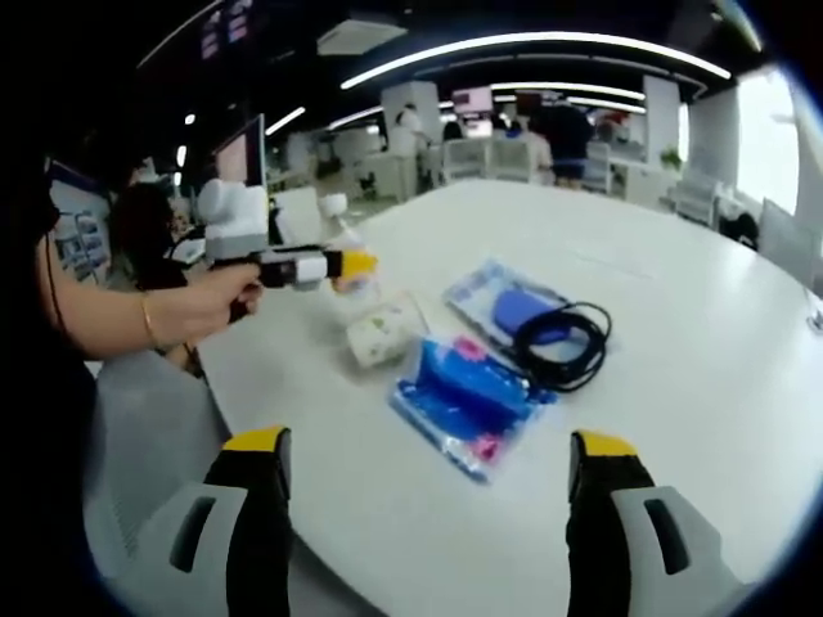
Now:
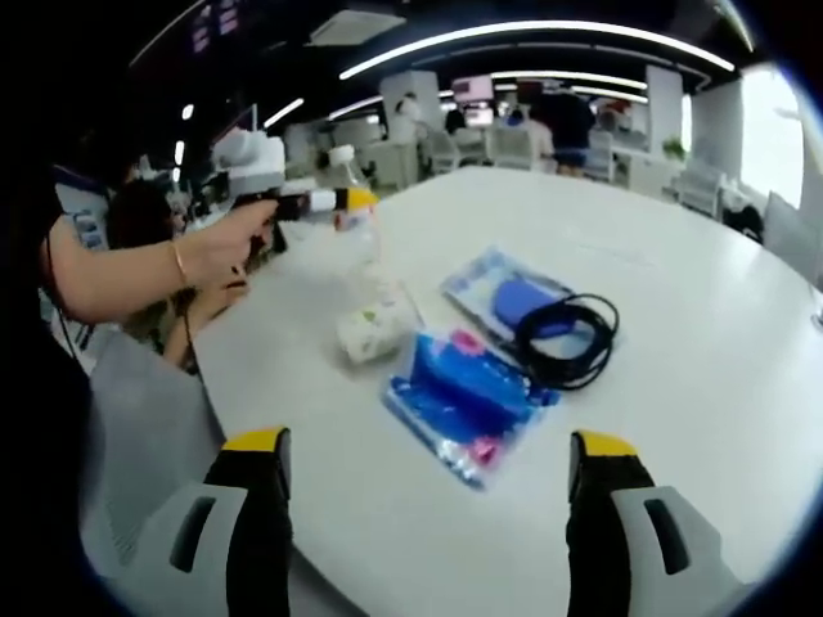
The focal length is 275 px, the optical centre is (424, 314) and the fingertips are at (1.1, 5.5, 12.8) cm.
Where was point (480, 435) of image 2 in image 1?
[482, 432]
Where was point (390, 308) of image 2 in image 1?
[398, 316]
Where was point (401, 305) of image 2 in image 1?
[408, 313]
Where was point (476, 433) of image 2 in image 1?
[478, 431]
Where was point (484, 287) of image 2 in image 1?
[484, 296]
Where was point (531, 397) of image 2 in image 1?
[530, 399]
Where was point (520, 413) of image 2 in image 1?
[520, 411]
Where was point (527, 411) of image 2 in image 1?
[527, 409]
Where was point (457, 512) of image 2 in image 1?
[457, 510]
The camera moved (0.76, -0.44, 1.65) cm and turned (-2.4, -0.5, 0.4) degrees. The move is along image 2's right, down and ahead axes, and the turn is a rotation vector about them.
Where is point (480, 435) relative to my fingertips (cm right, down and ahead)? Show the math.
In image 1: (482, 432)
Lens distortion: too large to triangulate
Estimated depth: about 20.0 cm
Right of the camera: about 4.4 cm
Down from the camera: about 9.6 cm
Offset = (right, down, depth) - fingertips = (4.4, 9.6, 20.0) - (1.1, 5.5, 12.8) = (3.3, 4.1, 7.2) cm
Between the fingers? no
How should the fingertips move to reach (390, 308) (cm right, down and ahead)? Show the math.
In image 1: (398, 316)
Lens distortion: small
Corrected for the turn = (398, 316) rotated by (2.4, 0.5, -0.4) degrees = (400, 305)
Disparity in x = 400 - 390 = 10 px
Pixels from centre = 400 - 424 = -24 px
Depth = (focal length * move right - pixels from centre * move ahead) / disparity = (275 * 0.76 - (-24) * 1.65) / 10 = (209 - (-39.6)) / 10 = 248.6 / 10 = 24.9 cm
Right of the camera = (x - centre x) * depth / focal length = (390 - 424) * 24.9 / 275 = -3.1 cm
Down from the camera = (y - centre y) * depth / focal length = (308 - 314) * 24.9 / 275 = -0.5 cm
Offset = (right, down, depth) - fingertips = (-3.1, -0.5, 24.9) - (1.1, 5.5, 12.8) = (-4.2, -6.0, 12.1) cm
Between the fingers? no
